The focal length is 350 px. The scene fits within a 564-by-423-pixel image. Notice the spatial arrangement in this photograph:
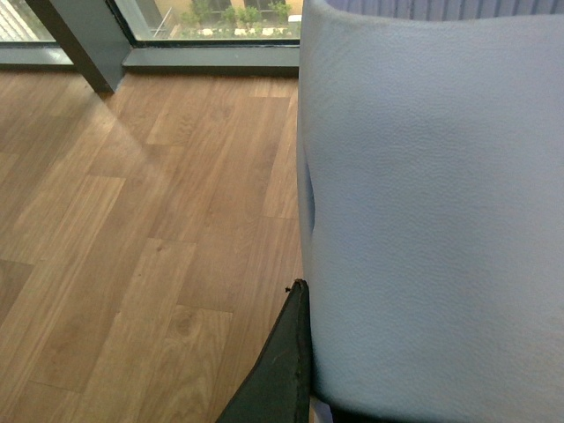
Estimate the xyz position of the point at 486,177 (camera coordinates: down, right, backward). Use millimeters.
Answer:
(-7, 38, -65)

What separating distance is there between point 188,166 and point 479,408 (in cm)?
86.1

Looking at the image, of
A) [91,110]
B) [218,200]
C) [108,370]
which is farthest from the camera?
[91,110]

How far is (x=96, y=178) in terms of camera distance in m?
0.90

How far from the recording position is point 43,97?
1090 mm

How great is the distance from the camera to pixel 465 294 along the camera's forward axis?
0.07m

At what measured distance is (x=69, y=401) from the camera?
0.62m

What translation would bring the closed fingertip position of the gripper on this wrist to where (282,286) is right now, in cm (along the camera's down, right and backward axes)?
(11.0, -0.7, -55.5)

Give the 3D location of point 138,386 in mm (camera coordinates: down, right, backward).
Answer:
(299, -251, -613)

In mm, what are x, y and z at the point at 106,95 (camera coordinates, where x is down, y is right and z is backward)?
(-362, -527, -1049)

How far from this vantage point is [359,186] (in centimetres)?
7.0

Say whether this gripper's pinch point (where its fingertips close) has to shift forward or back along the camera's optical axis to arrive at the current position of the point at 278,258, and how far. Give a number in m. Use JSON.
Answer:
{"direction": "forward", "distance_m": 0.588}

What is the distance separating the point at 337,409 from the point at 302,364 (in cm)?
1.3

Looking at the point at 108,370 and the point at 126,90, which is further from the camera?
the point at 126,90

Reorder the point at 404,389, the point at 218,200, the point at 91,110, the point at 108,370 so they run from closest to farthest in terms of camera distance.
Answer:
the point at 404,389
the point at 108,370
the point at 218,200
the point at 91,110

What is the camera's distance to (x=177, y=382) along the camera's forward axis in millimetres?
602

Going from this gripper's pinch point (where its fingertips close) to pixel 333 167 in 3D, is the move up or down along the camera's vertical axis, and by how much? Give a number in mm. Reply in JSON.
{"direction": "up", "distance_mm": 31}

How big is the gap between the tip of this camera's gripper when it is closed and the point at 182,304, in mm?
626

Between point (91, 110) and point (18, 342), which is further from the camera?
point (91, 110)

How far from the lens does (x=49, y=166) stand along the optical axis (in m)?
0.95

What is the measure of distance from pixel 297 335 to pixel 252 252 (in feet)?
2.10

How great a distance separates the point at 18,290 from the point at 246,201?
0.54 m

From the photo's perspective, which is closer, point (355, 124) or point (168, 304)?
point (355, 124)

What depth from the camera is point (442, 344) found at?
6.5 cm

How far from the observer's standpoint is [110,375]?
2.074 feet

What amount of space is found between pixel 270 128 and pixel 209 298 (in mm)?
447

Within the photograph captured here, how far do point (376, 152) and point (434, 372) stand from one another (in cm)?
4.3
